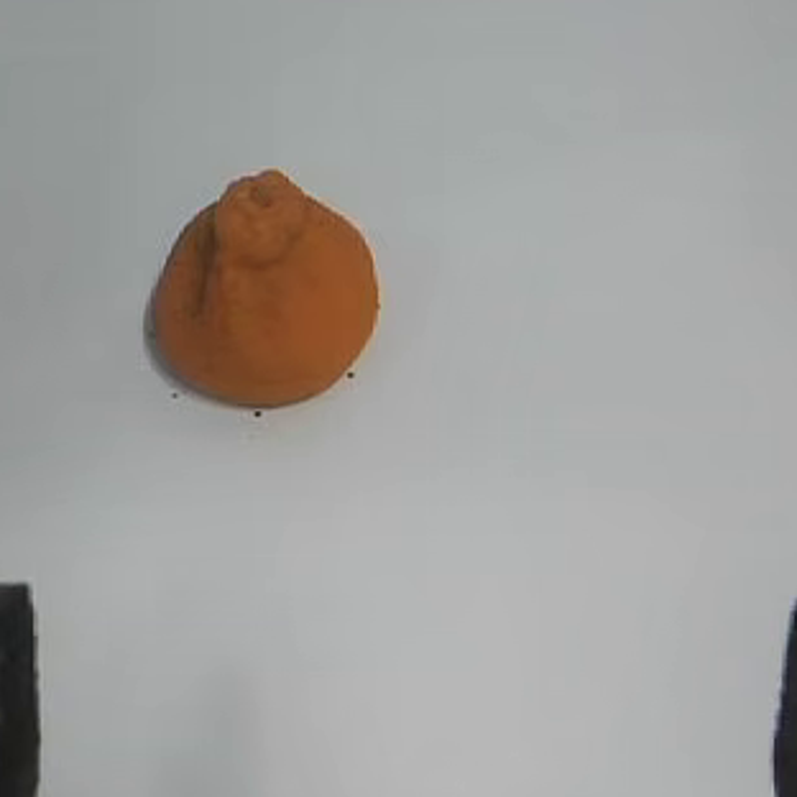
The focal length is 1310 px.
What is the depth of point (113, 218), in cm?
55.3
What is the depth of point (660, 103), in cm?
59.6
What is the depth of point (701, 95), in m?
0.599
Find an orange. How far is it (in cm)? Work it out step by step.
Pixel: (261, 295)
Opposite edges: (200, 394), (331, 208)
Size in pixels = √((331 - 200)² + (394 - 208)²) = 228 px
Real size ≈ 8.3 cm
Distance = focal length · real size / size in pixels = 1310 · 8.3 / 228 = 47.7 cm
